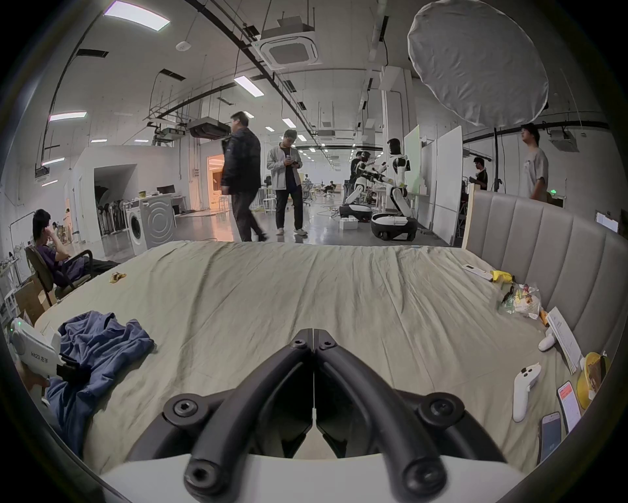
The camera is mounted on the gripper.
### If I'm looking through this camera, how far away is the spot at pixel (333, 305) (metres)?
Roughly 0.474 m from the viewpoint.

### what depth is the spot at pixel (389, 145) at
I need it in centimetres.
236.6 cm from the camera.

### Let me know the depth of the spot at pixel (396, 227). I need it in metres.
2.506 m from the camera.

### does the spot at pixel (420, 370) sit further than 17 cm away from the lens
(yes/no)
yes

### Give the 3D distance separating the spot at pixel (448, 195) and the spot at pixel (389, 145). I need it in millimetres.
roughly 1172 mm

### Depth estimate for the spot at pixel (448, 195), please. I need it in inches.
Close to 88.7 in.

